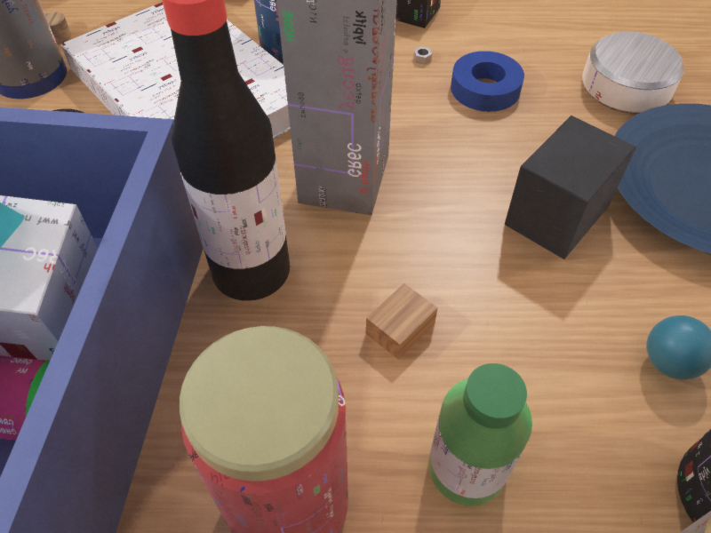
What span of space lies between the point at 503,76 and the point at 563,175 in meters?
0.193

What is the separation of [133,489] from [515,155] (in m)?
0.404

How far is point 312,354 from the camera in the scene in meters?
0.289

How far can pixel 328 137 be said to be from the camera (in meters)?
0.481

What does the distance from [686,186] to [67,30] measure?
61.3cm

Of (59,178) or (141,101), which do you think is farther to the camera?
(141,101)

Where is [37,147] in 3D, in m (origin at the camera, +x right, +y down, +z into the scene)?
(-0.214, -0.081, 0.446)

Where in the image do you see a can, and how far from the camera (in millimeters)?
[632, 72], 595 millimeters

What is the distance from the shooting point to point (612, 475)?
41.2 cm

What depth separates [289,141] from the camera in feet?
1.943

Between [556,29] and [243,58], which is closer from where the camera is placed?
[243,58]

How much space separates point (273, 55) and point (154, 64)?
0.374ft

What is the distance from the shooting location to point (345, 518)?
1.275 feet

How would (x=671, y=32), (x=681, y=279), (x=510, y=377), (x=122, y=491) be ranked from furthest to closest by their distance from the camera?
(x=671, y=32) → (x=681, y=279) → (x=122, y=491) → (x=510, y=377)

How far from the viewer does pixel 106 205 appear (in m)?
0.489

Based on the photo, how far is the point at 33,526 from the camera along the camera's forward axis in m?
0.296

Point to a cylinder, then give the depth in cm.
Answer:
[59, 26], 66.9 cm

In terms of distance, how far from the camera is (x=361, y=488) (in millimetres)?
407

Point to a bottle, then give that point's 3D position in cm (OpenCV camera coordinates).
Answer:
(480, 434), at (6.3, 8.5, 33.5)

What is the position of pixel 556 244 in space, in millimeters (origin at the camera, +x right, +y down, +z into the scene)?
(154, -17, 507)
